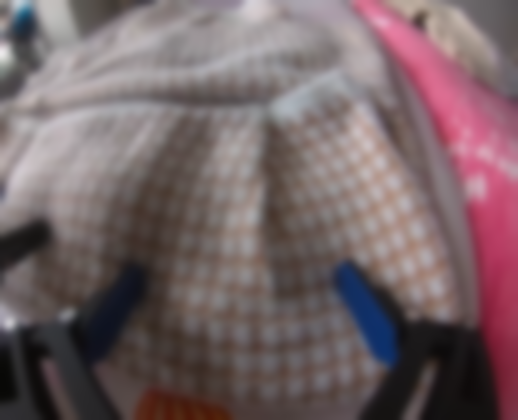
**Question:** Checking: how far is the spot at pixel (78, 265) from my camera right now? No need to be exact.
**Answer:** The spot at pixel (78, 265) has a depth from the camera of 4 inches.

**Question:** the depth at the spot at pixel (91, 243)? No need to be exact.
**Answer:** The distance from the camera to the spot at pixel (91, 243) is 4 inches.

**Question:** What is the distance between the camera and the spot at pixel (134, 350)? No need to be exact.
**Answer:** The distance between the camera and the spot at pixel (134, 350) comes out to 3 inches.

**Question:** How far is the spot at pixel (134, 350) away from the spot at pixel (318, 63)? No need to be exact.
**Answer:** Measured point to point, the spot at pixel (134, 350) and the spot at pixel (318, 63) are 9 inches apart.

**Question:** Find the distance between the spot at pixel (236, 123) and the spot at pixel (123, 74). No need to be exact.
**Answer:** The direct distance between the spot at pixel (236, 123) and the spot at pixel (123, 74) works out to 5 inches.

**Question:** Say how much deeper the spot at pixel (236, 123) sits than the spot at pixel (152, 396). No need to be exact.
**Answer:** Compared with the spot at pixel (152, 396), the spot at pixel (236, 123) is farther from the lens by 2 inches.

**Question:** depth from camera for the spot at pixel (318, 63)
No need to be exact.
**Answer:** The estimated depth of the spot at pixel (318, 63) from the camera is 7 inches.

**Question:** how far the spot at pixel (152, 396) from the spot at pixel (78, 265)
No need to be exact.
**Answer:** The distance from the spot at pixel (152, 396) to the spot at pixel (78, 265) is 3 inches.

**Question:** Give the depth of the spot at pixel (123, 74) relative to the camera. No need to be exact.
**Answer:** The range from the camera to the spot at pixel (123, 74) is 6 inches.

